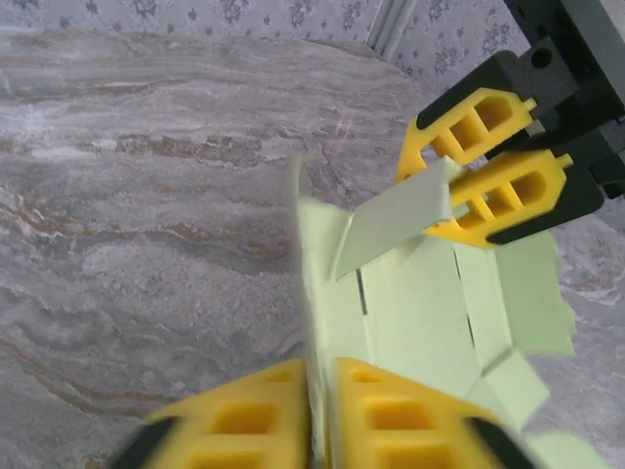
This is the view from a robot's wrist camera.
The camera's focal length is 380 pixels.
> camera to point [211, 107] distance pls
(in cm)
Maybe 37.4 centimeters.
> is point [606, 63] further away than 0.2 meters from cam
No.
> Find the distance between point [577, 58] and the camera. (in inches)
4.8 inches.
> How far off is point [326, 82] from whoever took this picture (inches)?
19.9 inches or so.
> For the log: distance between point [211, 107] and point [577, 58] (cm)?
About 32.2 centimeters.
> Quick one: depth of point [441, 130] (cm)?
13.8 centimeters.
